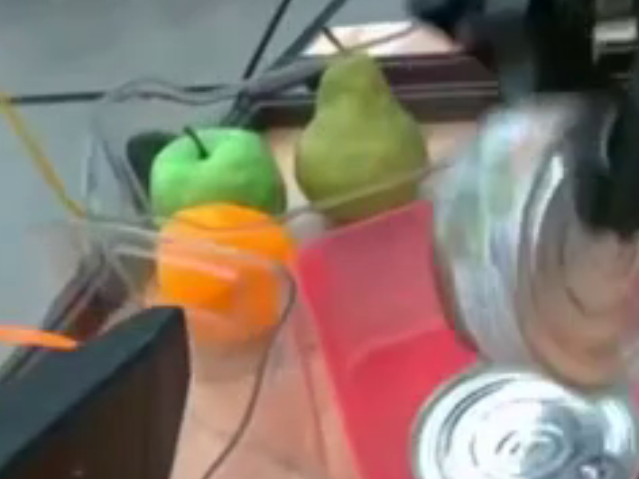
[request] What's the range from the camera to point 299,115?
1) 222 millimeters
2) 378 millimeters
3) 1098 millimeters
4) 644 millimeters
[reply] 4) 644 millimeters
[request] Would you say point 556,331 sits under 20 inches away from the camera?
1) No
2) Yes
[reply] 2) Yes
